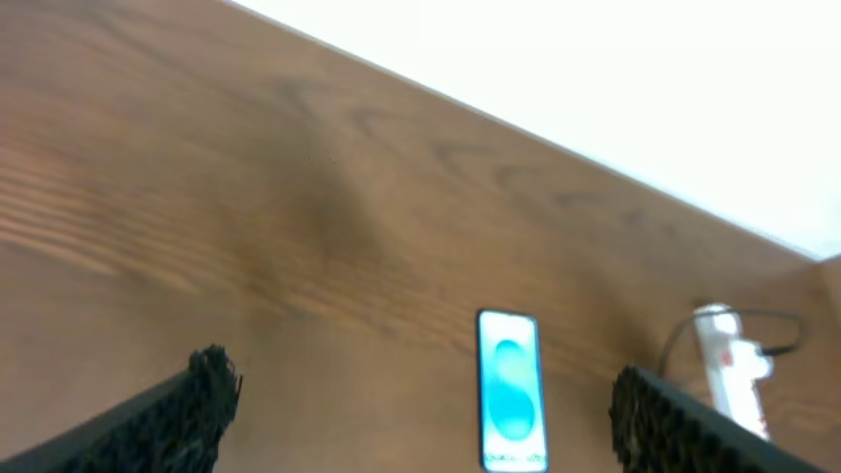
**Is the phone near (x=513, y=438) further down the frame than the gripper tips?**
Yes

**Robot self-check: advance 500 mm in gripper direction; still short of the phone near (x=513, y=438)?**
No

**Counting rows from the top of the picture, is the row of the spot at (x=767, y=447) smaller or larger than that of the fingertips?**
Larger

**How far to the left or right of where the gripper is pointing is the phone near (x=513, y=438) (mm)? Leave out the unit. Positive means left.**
-89

